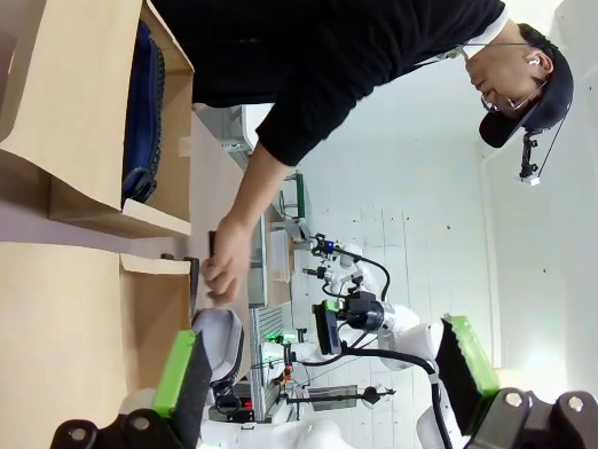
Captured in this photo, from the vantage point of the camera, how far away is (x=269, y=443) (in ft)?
3.101

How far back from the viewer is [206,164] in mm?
873

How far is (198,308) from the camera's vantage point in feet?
2.522

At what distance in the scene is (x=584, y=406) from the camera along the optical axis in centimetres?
8.0

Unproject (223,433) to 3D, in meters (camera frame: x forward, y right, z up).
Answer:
(0.950, -0.191, -0.529)

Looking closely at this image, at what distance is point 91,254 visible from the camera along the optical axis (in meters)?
0.290

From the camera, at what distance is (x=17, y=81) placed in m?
0.162

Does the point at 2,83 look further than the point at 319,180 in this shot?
No

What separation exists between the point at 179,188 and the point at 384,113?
314.3 cm

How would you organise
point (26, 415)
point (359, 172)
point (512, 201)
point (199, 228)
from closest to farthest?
point (26, 415) < point (199, 228) < point (512, 201) < point (359, 172)

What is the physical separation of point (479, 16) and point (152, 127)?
0.523 m

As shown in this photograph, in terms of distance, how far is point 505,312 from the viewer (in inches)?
123.46

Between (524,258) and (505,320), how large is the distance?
64.0 centimetres

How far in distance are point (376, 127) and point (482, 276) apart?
166.3cm

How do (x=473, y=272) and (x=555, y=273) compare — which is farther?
(x=473, y=272)

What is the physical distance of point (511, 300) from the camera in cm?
305.0

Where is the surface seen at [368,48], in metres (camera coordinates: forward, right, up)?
(0.550, 0.098, 0.250)

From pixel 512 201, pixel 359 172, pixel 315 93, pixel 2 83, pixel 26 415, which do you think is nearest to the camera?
pixel 26 415

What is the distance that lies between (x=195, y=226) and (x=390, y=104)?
9.208 feet

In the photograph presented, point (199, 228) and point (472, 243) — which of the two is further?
point (472, 243)

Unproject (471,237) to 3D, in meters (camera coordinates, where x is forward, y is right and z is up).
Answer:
(3.549, 1.563, -0.118)

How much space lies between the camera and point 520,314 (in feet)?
9.406

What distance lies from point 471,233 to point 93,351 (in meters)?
3.703
